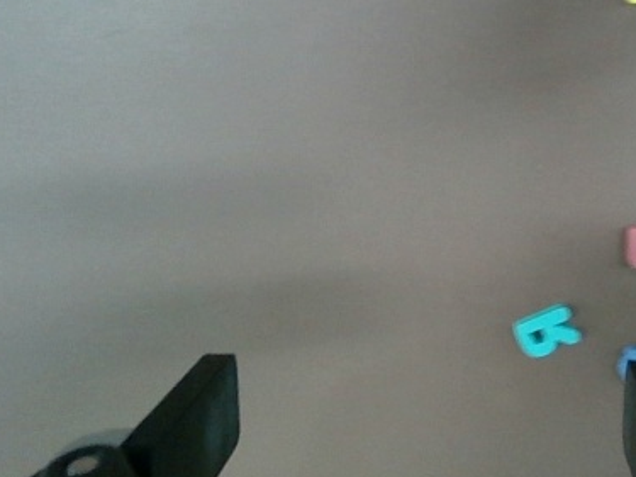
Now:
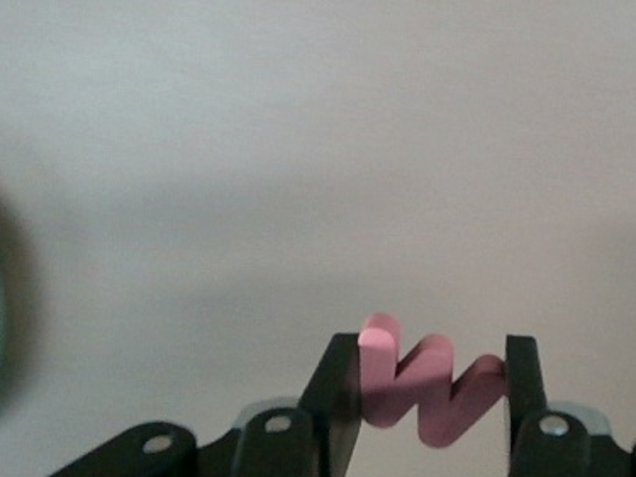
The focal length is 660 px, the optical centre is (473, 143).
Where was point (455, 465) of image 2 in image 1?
[281, 165]
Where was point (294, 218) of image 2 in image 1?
out of view
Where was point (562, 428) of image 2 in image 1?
on the gripper
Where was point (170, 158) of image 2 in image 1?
out of view
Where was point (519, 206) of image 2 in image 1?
out of view
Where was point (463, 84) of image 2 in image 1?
out of view
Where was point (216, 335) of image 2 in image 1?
[43, 30]
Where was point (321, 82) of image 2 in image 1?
out of view
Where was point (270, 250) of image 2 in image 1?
out of view
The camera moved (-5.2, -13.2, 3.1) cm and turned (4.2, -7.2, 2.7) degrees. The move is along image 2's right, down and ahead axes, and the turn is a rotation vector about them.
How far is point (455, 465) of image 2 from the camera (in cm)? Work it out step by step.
In image 1: (281, 165)
Lens distortion: small
Corrected for the turn = (281, 165) rotated by (-4.2, 7.2, -2.7) degrees = (370, 219)
Parallax in y = 219 - 465 = -246 px
Pixels from centre = 219 - 143 = 76 px
Depth = (focal length * move down - pixels from centre * move ahead) / parallax = (660 * (-13.2) - 76 * 3.1) / (-246) = (-8712 - 235.6) / (-246) = -8947.6 / (-246) = 36.4 cm
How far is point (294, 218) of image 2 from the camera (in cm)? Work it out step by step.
In image 1: out of view, so can't triangulate
Estimated depth ~ 35.2 cm
